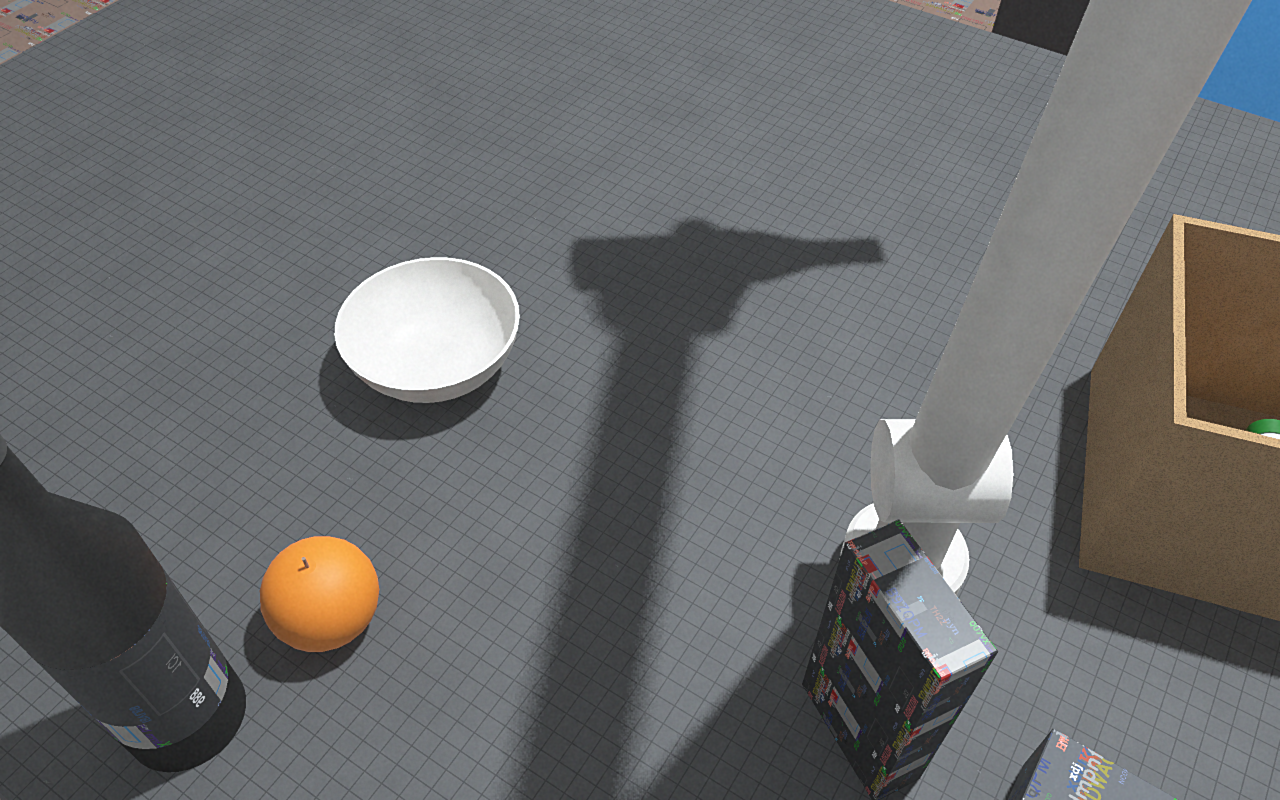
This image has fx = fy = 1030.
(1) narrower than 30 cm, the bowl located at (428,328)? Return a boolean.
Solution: True
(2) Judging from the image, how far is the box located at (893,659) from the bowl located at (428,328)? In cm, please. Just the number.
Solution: 50.8
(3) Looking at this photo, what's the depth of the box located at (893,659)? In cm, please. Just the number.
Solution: 54.1
